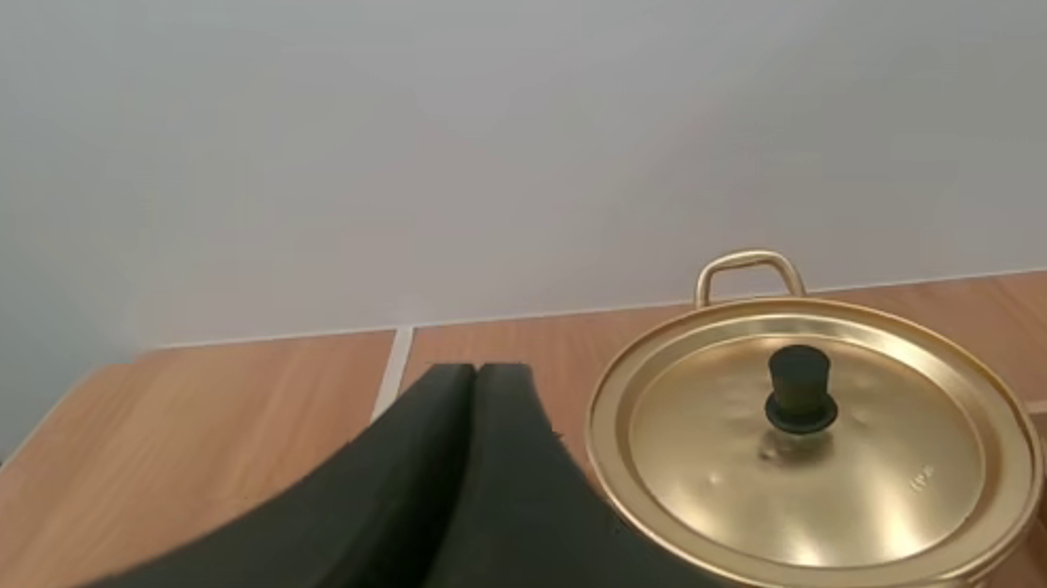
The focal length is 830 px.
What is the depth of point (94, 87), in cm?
48.2
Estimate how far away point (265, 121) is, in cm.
49.0
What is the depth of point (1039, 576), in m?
0.328
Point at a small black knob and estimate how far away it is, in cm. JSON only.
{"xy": [798, 407], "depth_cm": 31.1}
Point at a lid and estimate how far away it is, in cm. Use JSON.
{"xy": [809, 447], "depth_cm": 30.4}
